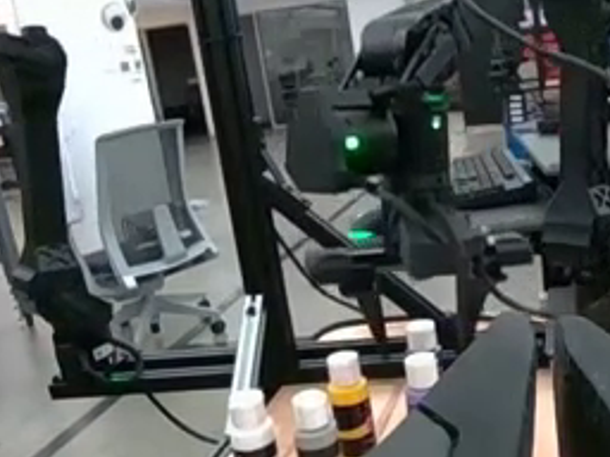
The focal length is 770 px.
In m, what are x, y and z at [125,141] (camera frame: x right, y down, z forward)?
(-0.726, -0.366, 3.480)

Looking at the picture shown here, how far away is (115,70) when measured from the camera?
13.334 feet

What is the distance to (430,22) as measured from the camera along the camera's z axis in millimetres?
589

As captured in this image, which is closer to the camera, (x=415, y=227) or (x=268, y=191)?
(x=415, y=227)

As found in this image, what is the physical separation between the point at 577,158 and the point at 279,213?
328 millimetres

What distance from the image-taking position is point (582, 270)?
768 mm

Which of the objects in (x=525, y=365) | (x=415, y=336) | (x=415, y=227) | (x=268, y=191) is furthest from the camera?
(x=268, y=191)

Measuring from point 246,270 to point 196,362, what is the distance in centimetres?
15.5

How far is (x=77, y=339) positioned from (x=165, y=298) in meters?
2.518

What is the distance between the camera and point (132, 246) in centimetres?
356.2

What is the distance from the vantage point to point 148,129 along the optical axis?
356.5 centimetres

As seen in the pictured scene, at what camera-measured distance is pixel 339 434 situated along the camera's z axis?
662 millimetres

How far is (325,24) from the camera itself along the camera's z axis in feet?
16.507

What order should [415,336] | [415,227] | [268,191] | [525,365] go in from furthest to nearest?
1. [268,191]
2. [415,336]
3. [415,227]
4. [525,365]

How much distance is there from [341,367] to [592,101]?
0.355 metres

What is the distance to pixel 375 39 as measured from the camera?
0.612 m

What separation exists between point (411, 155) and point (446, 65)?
2.95 inches

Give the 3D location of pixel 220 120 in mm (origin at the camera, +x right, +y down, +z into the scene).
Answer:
(-83, -113, 845)

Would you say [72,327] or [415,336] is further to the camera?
[72,327]

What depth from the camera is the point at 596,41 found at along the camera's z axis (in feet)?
2.347

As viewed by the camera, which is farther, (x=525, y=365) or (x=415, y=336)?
(x=415, y=336)

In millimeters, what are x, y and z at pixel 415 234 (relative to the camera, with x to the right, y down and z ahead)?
(86, 5, 601)

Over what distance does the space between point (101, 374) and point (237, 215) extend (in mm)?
271
